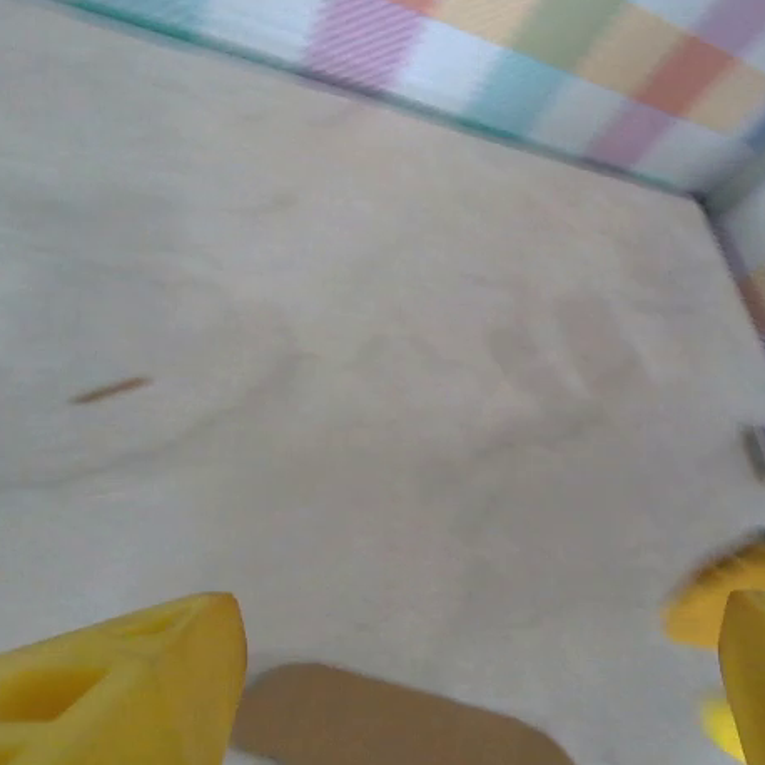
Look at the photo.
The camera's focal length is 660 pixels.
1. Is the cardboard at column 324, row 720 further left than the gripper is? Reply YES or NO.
YES
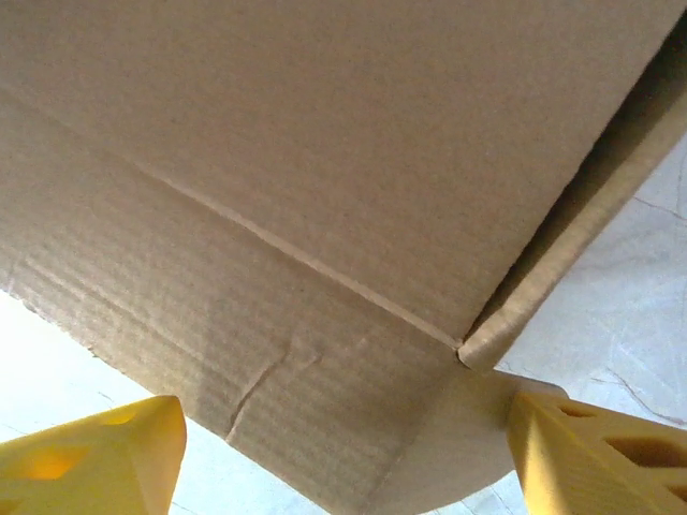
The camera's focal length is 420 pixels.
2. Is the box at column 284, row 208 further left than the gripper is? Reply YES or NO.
YES
